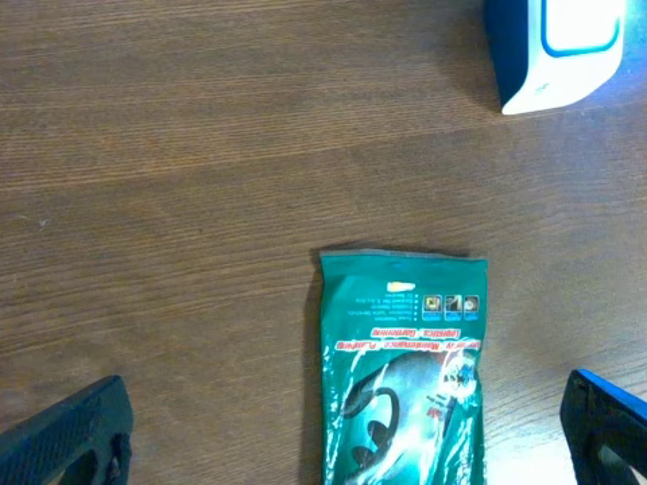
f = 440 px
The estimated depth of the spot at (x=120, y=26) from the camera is 332 millimetres.
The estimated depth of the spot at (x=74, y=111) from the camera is 323 millimetres.
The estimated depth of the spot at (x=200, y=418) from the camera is 323 millimetres.
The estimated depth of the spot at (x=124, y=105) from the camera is 329 millimetres.
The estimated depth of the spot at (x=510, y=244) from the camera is 376 millimetres.
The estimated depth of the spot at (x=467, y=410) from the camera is 343 millimetres.
